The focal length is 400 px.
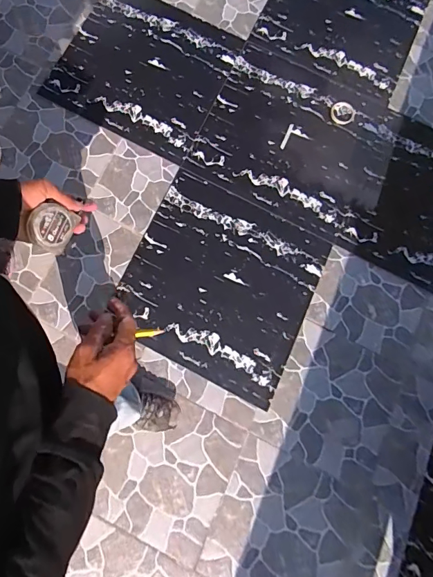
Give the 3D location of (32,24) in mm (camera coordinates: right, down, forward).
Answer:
(-692, -999, 1262)

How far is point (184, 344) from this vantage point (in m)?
1.371

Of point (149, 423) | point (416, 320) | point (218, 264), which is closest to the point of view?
point (149, 423)

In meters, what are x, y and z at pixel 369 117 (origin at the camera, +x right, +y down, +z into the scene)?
(0.562, -0.656, 1.529)

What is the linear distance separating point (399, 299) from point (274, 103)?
804 millimetres

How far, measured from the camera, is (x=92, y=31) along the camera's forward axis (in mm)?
1323

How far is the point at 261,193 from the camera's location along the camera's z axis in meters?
1.441

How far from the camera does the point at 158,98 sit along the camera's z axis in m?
1.345

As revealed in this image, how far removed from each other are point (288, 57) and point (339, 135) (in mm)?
357

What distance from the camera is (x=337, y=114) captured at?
1515 mm

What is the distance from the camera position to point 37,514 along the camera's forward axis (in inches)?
15.44

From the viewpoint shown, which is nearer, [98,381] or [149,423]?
[98,381]

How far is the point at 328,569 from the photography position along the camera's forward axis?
1471mm

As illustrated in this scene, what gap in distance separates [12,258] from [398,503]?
4.598 feet

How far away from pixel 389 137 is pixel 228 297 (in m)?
0.850

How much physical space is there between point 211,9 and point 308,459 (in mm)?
1608

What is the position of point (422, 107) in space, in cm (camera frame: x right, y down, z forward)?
(76.7, -70.4, 157.7)

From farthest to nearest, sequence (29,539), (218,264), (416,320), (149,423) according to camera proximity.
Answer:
(416,320) → (218,264) → (149,423) → (29,539)

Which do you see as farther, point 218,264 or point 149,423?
point 218,264

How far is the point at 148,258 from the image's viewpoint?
53.40 inches

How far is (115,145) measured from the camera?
1.339 m

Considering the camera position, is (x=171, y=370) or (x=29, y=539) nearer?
(x=29, y=539)

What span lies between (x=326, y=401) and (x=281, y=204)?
2.121 feet
